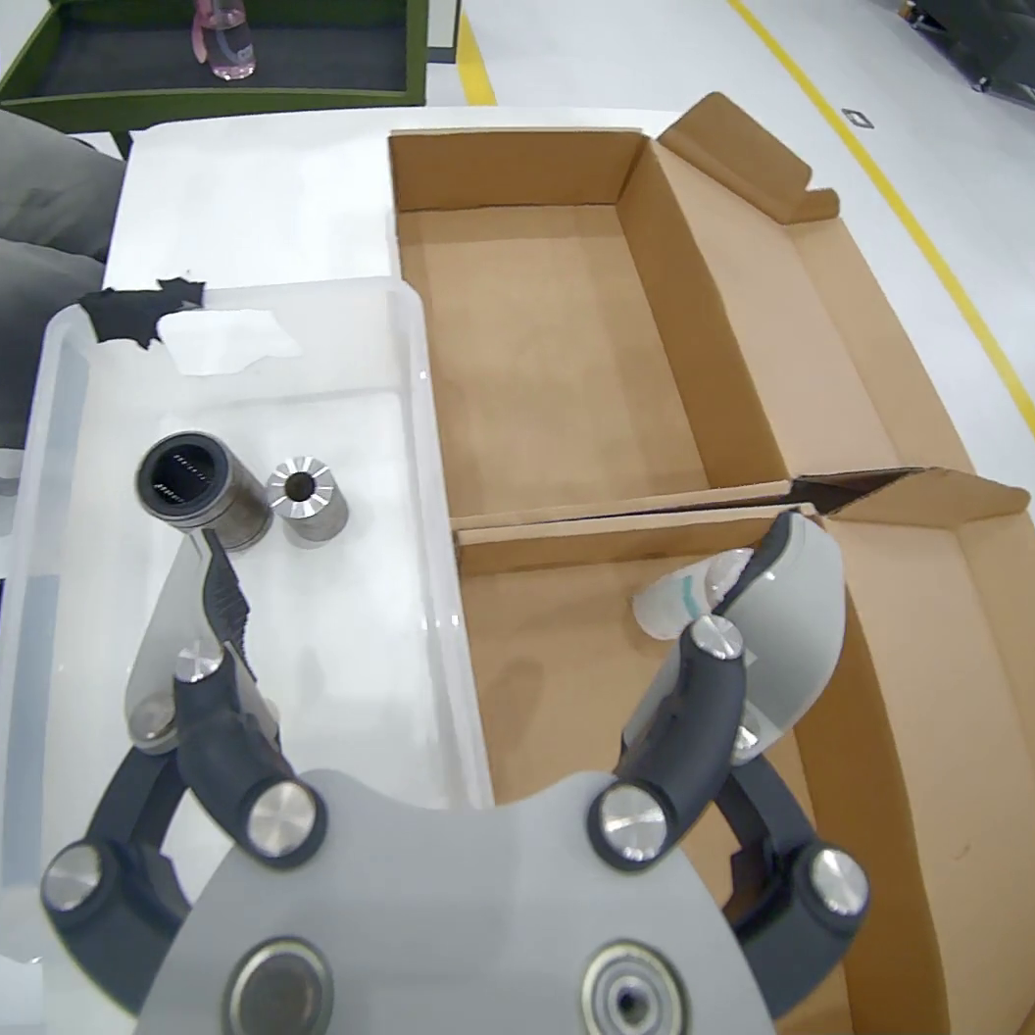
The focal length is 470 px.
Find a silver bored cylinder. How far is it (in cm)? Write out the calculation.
Pixel: (174, 468)
Edges: (144, 458), (272, 517)
Size in pixels = sqrt((272 - 144)^2 + (517 - 458)^2) = 141 px
Actual size: about 7.7 cm
Depth = focal length * actual size / size in pixels = 470 * 7.7 / 141 = 25.7 cm
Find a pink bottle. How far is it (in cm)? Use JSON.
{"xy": [218, 33], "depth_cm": 68.9}
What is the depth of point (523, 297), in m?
0.385
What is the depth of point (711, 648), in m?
0.081
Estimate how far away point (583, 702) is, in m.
0.284
